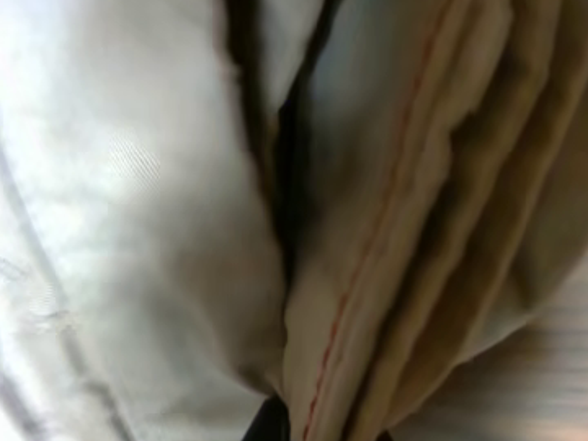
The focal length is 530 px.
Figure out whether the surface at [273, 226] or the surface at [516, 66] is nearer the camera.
The surface at [516, 66].
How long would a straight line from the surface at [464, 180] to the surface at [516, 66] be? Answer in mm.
30 millimeters.
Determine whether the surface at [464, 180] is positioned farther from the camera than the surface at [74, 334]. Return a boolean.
False
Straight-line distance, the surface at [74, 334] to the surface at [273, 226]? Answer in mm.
103 millimeters.
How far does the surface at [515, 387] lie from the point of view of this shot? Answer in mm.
157 millimeters.
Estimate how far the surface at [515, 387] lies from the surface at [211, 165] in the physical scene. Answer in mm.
114 millimeters.
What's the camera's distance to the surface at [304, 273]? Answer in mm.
159 millimeters.
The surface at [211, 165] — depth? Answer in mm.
160 millimeters.
